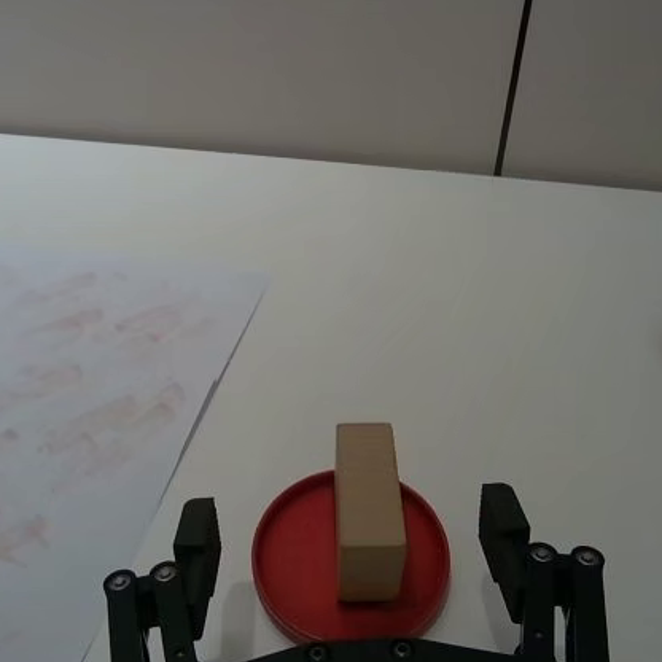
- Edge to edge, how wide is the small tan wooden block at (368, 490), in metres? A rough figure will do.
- Something like 0.02 metres.
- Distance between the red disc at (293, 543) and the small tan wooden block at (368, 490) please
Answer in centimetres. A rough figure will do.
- They're about 4 centimetres apart.
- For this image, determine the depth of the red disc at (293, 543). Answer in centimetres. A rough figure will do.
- Somewhere near 21 centimetres.
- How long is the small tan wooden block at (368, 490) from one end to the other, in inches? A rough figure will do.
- Around 2 inches, longest side.
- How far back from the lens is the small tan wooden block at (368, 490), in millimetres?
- 182 millimetres from the camera.
